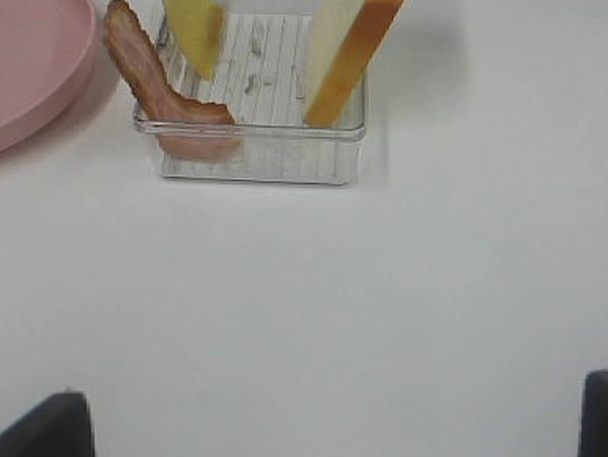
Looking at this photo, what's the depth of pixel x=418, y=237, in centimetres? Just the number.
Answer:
44.9
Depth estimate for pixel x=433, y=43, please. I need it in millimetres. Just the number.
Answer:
565
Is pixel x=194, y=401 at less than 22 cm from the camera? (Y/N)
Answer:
N
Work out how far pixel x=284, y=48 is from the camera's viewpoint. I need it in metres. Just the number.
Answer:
0.563
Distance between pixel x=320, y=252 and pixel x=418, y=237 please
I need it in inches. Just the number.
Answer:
2.3
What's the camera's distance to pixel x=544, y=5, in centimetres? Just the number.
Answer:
59.2
